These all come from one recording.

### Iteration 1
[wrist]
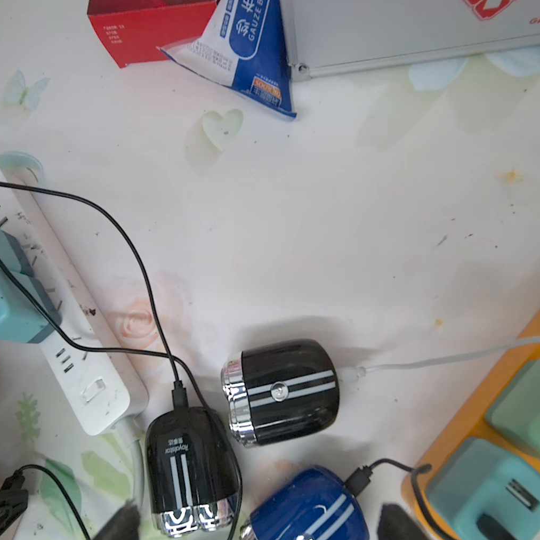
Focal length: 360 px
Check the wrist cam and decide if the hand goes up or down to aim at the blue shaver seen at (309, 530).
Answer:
down
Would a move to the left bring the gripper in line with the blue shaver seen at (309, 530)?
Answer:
No.

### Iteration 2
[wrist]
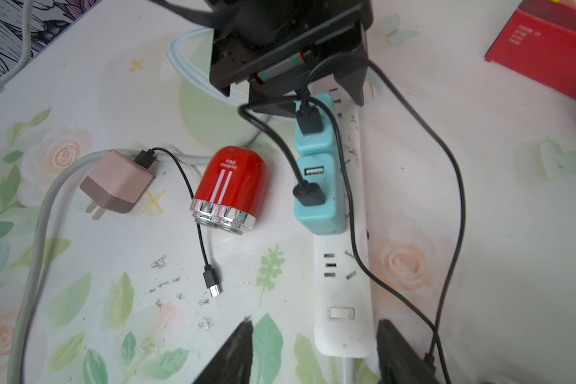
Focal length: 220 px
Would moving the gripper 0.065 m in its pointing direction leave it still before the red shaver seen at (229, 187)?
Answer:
Yes.

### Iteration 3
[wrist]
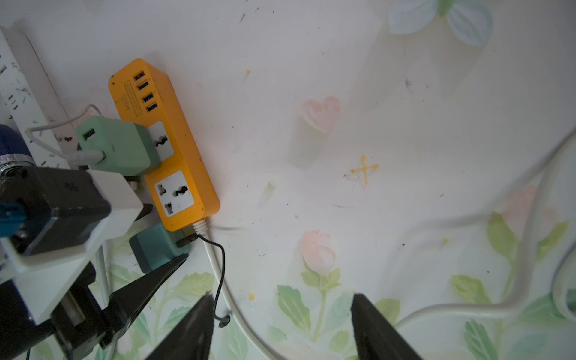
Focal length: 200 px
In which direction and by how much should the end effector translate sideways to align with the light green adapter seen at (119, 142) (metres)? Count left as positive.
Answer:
0.133

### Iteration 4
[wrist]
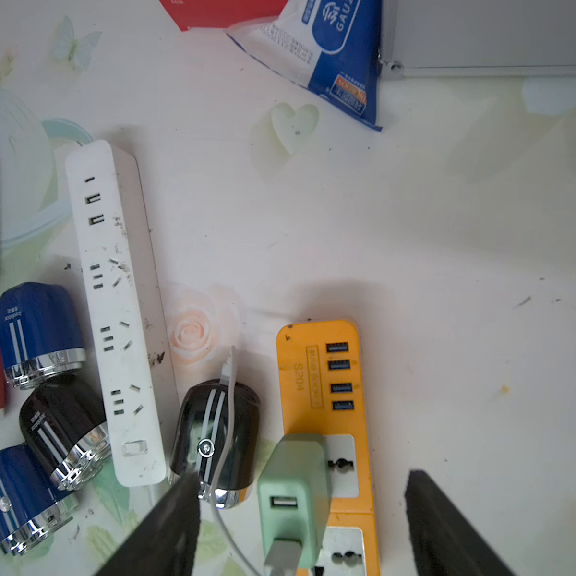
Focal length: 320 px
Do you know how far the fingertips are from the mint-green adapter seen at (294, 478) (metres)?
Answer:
0.058

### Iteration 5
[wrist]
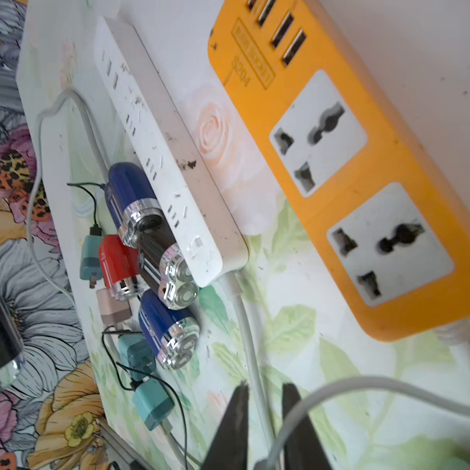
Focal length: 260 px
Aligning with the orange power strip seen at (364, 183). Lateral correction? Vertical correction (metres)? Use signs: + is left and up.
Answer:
[-0.036, 0.063]
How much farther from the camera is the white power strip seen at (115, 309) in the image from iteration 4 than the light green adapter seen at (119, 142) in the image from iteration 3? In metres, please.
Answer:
0.065
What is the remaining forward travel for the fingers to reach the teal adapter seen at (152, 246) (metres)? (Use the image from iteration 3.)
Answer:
0.100
